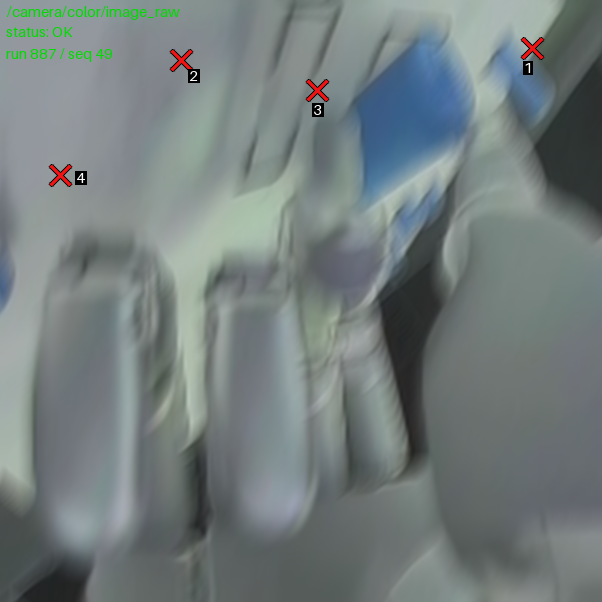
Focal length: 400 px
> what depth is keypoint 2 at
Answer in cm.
9.8 cm
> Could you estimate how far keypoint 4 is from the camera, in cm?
9.8 cm
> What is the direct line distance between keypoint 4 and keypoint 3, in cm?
8.2 cm
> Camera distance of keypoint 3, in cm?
12.6 cm
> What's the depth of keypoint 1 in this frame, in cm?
25.6 cm
